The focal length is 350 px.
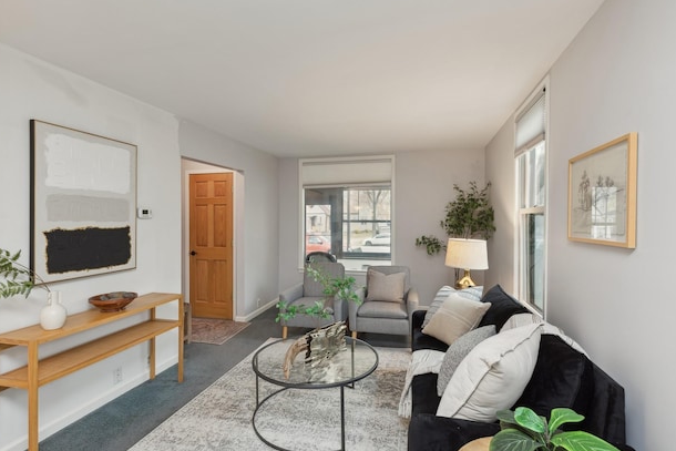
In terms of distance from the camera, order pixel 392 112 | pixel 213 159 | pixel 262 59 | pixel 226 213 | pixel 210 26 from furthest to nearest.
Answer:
pixel 226 213 > pixel 213 159 > pixel 392 112 > pixel 262 59 > pixel 210 26

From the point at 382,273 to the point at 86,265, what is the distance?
3.03 m

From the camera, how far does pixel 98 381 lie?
2636mm

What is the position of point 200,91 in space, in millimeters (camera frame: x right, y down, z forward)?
(-1097, -1065, 2752)

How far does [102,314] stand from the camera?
94.6 inches

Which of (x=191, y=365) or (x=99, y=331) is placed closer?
(x=99, y=331)

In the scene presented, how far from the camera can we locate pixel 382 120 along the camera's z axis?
11.6ft

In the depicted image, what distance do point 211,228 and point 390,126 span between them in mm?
2863

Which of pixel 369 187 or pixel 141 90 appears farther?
pixel 369 187

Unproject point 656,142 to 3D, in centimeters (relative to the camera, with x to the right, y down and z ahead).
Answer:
(115, -30, 125)

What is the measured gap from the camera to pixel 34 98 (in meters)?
2.20

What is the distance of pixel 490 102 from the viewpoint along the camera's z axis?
9.87ft

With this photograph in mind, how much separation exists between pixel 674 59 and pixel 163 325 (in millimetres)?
3456

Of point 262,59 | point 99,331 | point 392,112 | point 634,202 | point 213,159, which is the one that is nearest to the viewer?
point 634,202

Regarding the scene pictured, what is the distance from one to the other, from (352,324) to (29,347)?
2.73 meters

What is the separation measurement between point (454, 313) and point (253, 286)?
3107 mm

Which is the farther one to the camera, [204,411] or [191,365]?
[191,365]

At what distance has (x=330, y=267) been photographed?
14.8ft

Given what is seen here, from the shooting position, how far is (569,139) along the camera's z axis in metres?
2.00

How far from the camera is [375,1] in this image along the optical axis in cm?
162

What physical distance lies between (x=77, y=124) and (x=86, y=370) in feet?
5.86

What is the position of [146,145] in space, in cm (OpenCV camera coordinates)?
(-170, -71, 307)

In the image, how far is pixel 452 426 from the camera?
1.42 m
